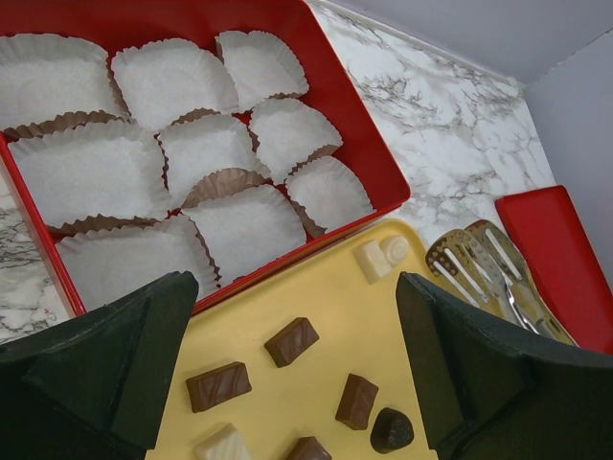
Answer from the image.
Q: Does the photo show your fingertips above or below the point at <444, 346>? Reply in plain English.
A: The fingertips appear above the point at <444, 346> in the photo.
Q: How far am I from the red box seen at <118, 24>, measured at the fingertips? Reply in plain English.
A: About 0.228m.
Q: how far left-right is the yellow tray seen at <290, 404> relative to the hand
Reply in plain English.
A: 0.007m to the left.
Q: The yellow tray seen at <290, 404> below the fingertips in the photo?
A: Yes.
